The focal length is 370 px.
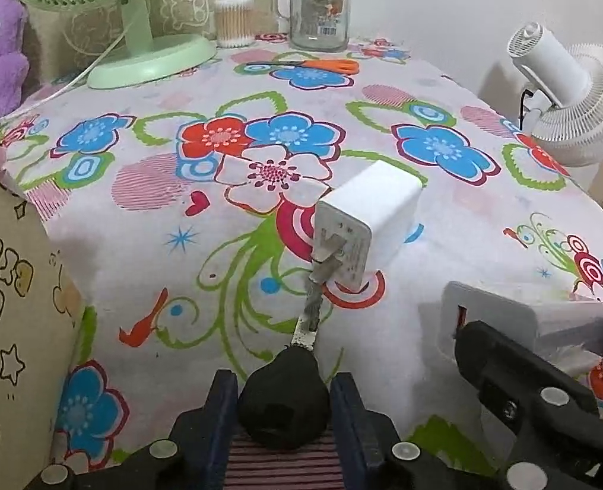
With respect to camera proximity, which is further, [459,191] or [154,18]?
[154,18]

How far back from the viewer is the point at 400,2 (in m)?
0.52

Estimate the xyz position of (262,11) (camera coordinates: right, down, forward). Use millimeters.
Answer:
(-55, -374, 491)

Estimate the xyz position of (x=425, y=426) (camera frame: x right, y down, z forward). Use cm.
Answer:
(4.6, 6.4, 11.5)

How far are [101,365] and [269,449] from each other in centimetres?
7.7

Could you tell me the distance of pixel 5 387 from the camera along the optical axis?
0.08 meters

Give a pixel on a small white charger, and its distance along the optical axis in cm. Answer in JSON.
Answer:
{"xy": [371, 216], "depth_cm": 13.5}

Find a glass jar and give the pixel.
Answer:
(318, 2)

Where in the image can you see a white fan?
(572,104)

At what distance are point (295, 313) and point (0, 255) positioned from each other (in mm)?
115

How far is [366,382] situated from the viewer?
0.13 m

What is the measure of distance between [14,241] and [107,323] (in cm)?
6.1

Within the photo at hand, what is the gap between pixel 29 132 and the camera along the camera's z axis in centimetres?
29.7

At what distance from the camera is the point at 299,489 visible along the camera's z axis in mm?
99

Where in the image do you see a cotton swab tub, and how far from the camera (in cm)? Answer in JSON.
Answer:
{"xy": [233, 21], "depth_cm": 42.8}

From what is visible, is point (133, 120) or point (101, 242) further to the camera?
point (133, 120)

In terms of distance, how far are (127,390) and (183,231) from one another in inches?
3.45

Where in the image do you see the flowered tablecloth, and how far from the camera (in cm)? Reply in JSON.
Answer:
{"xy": [170, 204], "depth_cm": 19.8}

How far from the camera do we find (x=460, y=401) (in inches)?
4.78

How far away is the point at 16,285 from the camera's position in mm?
94

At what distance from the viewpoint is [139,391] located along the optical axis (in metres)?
0.12

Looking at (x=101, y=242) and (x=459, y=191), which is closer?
(x=101, y=242)
